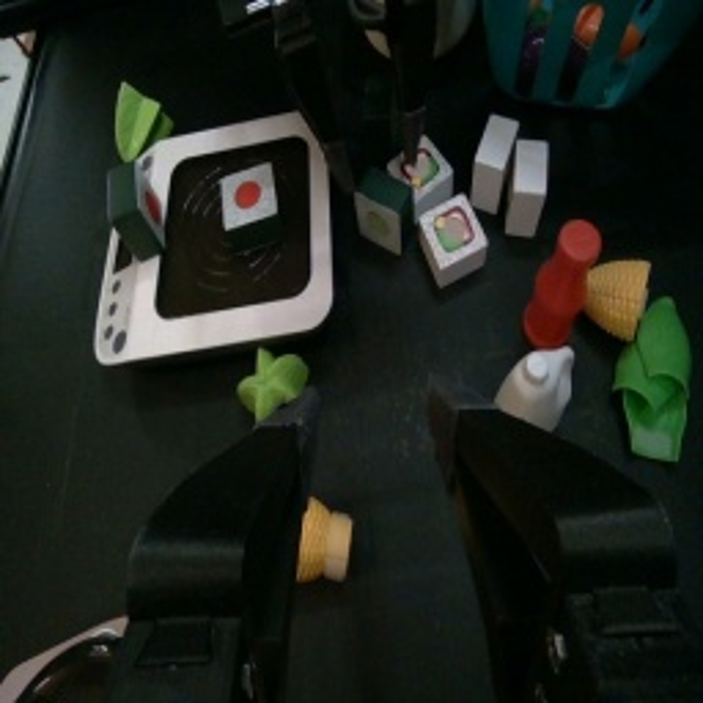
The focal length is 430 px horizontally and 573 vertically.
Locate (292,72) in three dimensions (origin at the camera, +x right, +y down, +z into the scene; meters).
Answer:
(-0.031, -0.106, 0.219)

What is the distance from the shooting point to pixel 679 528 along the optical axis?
0.24 metres

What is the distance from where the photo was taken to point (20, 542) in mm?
285

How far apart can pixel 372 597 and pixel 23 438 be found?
269 millimetres

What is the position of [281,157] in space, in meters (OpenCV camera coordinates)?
(-0.058, -0.115, 0.346)

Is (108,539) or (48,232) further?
(48,232)

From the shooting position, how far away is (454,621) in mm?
234

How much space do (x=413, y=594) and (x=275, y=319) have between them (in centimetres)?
15.4

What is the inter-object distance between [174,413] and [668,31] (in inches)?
15.58

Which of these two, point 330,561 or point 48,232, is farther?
point 48,232

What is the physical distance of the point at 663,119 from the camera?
0.34 m

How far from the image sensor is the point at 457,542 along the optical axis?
0.25 m

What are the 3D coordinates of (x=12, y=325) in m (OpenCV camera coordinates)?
(-0.283, -0.015, 0.353)

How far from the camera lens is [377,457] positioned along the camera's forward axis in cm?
27.3

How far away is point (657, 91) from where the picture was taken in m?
0.35

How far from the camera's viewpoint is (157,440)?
0.30 meters

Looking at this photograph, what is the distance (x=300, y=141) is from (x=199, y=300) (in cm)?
12.6

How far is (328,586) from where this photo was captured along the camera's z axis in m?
0.25

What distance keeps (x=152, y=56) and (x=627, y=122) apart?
46.4cm

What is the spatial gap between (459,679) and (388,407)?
0.400 ft

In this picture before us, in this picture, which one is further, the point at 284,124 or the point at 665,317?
the point at 284,124
